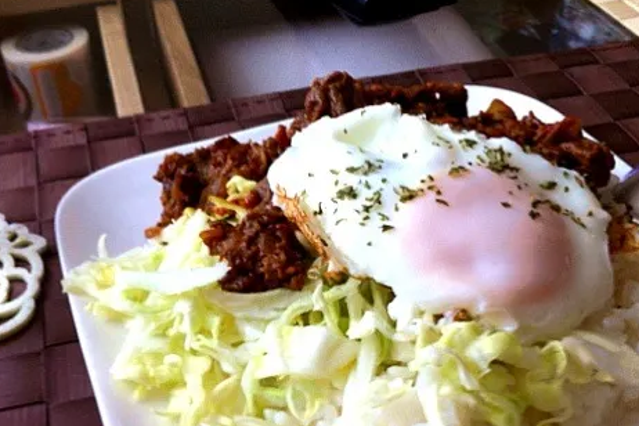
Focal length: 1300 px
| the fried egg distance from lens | 36.0 cm. |
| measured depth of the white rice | 36.0 cm. |
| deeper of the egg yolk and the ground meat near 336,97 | The ground meat. |
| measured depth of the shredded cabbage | 36.1 cm. |
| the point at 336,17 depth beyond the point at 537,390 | 24.1 cm. |
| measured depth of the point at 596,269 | 36.0 cm. |
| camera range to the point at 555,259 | 35.4 cm. |
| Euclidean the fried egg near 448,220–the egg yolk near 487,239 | 1.2 cm. |
